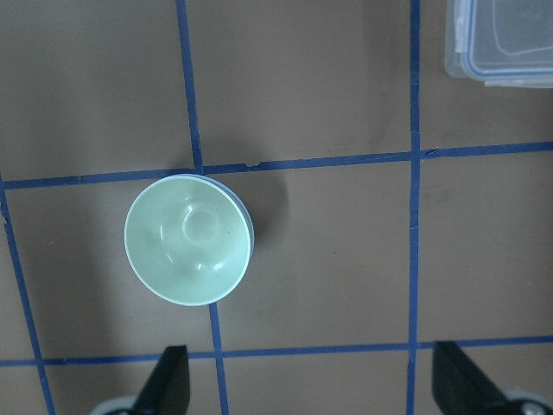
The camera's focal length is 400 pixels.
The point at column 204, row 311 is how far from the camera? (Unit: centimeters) It's about 50.0 centimeters away.
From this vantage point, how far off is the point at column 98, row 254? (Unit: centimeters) 48.6 centimeters or so.
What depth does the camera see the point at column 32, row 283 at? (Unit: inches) Roughly 19.5 inches from the viewpoint.
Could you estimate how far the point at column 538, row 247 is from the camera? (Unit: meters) Roughly 0.466 meters from the viewpoint.
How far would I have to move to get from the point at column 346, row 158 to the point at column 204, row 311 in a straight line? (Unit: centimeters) About 25.6 centimeters, straight-line.
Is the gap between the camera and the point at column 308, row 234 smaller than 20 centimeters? No
